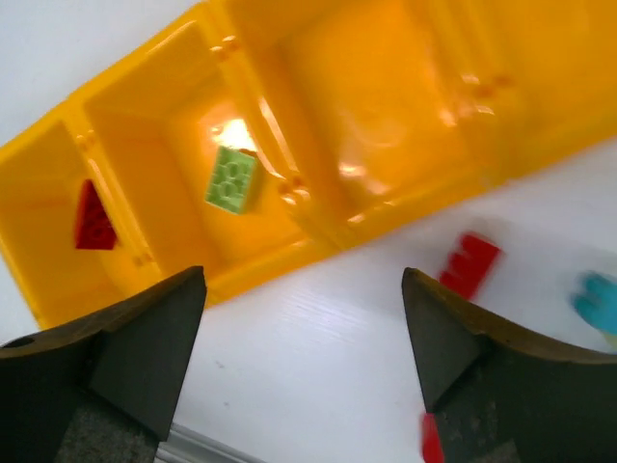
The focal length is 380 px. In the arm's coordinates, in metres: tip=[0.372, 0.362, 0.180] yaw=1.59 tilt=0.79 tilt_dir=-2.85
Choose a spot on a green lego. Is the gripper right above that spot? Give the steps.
Green lego: pixel (234, 169)
Spot straight below the gripper: (354, 237)
Gap right in the picture: about -0.097 m
Gap up in the picture: about 0.048 m
Picture right, in the arm's axes = (cos(yaw), sin(yaw)) = (cos(1.59), sin(1.59)) = (-0.019, 1.000)
Picture up, in the arm's axes = (-sin(yaw), cos(yaw)) = (-1.000, -0.019)
Move = gap right * picture right + gap up * picture up = -0.097 * (-0.019, 1.000) + 0.048 * (-1.000, -0.019) = (-0.046, -0.098) m
New position = tip + move = (0.372, 0.362) + (-0.046, -0.098) = (0.326, 0.264) m
Distance to move = sqrt((-0.046)^2 + (-0.098)^2) = 0.108 m
Lined up (within 0.02 m)? 0.108 >= 0.02, so no
